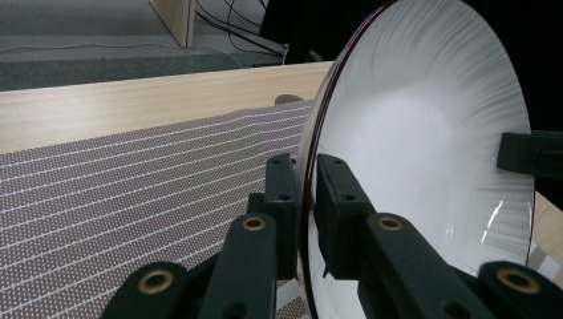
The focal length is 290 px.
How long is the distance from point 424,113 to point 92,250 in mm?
221

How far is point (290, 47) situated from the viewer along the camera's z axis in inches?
57.89

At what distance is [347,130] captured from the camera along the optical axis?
0.14 m

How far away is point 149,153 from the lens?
245 millimetres

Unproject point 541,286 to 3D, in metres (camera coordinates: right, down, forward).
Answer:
(0.050, 0.024, 0.055)

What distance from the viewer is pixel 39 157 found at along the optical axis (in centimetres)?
21.3

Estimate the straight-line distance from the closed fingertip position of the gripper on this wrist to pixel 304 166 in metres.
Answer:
0.02

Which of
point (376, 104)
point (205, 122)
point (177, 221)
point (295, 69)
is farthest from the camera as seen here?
point (295, 69)

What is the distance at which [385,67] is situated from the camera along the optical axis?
0.14 metres

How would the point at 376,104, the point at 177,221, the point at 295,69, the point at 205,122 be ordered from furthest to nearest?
1. the point at 295,69
2. the point at 205,122
3. the point at 177,221
4. the point at 376,104

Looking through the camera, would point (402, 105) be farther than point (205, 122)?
No

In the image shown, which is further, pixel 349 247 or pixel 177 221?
pixel 177 221

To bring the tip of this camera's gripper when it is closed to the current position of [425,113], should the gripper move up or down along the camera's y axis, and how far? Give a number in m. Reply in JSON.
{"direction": "up", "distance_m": 0.035}

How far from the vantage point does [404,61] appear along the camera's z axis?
14.6 cm

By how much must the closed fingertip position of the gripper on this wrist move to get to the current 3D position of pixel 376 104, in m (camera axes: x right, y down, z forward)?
(0.040, -0.036, 0.037)

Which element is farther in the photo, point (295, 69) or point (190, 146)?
point (295, 69)

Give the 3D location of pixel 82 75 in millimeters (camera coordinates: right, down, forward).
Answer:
(-856, -365, 1232)

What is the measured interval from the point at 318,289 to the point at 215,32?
1980 millimetres

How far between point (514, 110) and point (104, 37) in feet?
5.72

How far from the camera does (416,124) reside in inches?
6.59

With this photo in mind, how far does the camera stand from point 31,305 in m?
0.15

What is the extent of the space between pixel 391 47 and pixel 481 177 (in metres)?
0.11

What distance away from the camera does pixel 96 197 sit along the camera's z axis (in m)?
0.21

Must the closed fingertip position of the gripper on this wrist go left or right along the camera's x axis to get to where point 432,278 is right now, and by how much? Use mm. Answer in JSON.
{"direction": "right", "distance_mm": 18}

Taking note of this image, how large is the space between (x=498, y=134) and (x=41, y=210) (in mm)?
298

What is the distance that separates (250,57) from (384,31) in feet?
5.68

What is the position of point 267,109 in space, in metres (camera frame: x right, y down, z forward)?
(-0.016, -0.058, 0.336)
